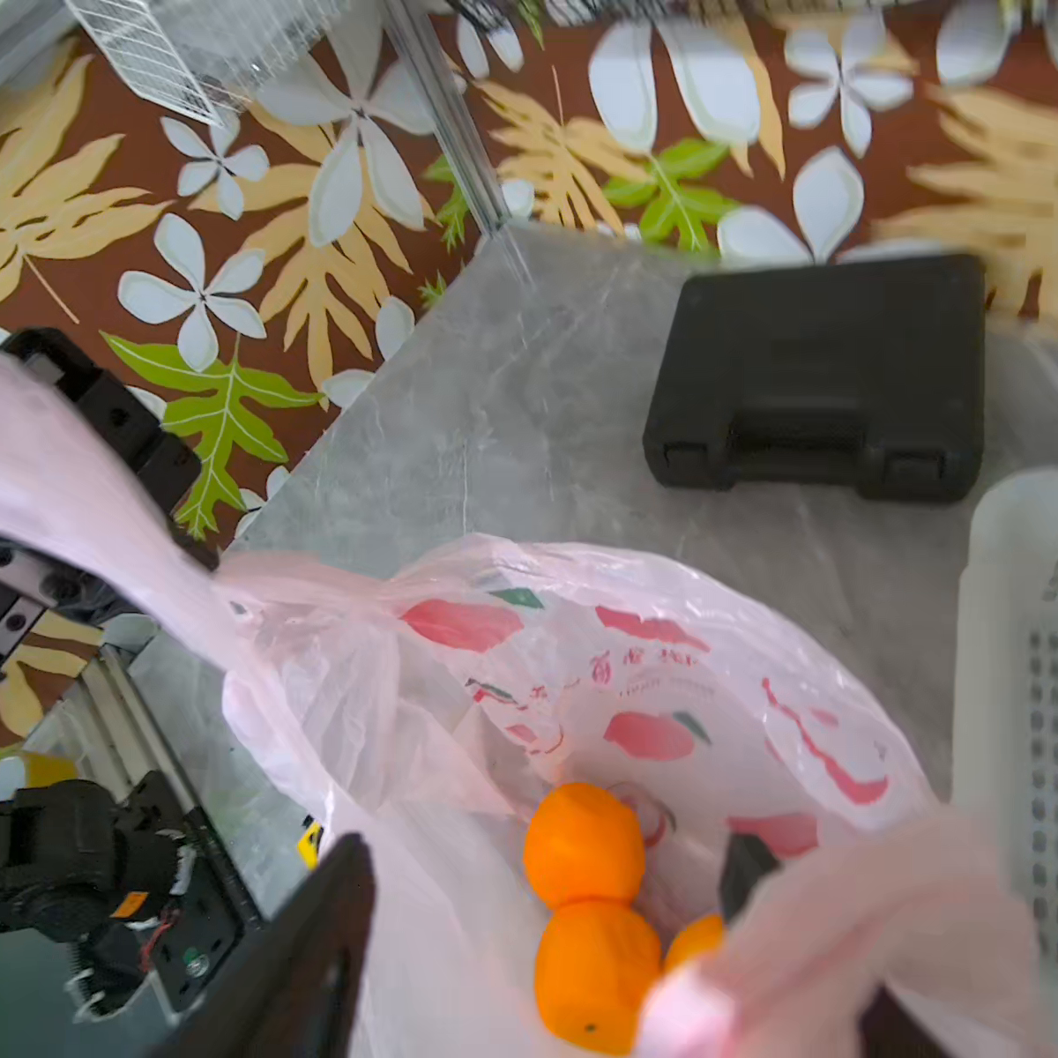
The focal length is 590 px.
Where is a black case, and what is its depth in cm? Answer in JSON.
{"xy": [824, 368], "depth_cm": 44.9}
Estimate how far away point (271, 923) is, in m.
0.072
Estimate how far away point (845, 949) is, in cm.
7.1
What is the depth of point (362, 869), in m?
0.091
